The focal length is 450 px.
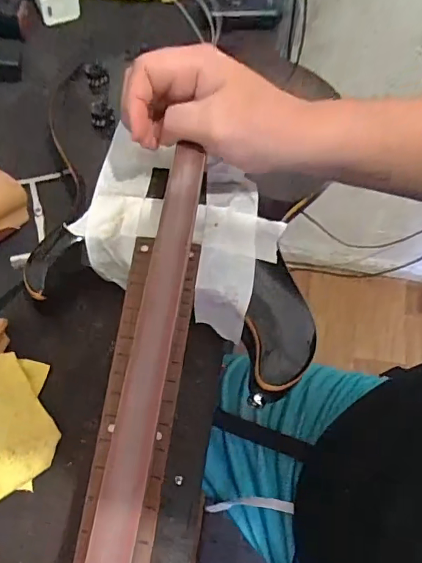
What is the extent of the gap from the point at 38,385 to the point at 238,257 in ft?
0.690

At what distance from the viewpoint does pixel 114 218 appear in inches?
16.54

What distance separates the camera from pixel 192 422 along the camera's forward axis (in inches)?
15.10

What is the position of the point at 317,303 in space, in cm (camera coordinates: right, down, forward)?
(29.1, 8.2, 137.2)

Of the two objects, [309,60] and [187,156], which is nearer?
[187,156]

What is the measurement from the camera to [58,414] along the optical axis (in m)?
0.372

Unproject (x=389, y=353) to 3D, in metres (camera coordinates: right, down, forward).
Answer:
(0.478, 0.219, 1.327)

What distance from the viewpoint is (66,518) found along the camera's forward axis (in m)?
0.328

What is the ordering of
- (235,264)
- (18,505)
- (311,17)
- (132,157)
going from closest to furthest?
(18,505), (235,264), (132,157), (311,17)

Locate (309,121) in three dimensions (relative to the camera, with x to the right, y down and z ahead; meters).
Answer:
(0.071, -0.117, 0.411)

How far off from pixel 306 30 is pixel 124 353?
799mm

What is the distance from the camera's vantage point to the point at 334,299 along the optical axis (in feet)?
4.515

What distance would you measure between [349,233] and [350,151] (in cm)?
79.2

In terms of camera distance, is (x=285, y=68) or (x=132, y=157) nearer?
(x=132, y=157)

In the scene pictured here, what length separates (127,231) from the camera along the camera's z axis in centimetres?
41.2

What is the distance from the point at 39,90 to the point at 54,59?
55 mm

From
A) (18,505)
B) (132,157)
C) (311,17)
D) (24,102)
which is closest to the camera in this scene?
(18,505)

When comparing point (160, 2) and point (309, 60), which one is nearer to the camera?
point (160, 2)

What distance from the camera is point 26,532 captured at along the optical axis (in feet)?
1.032

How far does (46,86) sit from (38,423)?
0.449m

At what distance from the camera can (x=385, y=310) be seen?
136.6 centimetres

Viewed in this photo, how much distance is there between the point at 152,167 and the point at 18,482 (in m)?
0.315

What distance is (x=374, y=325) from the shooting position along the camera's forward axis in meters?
1.352
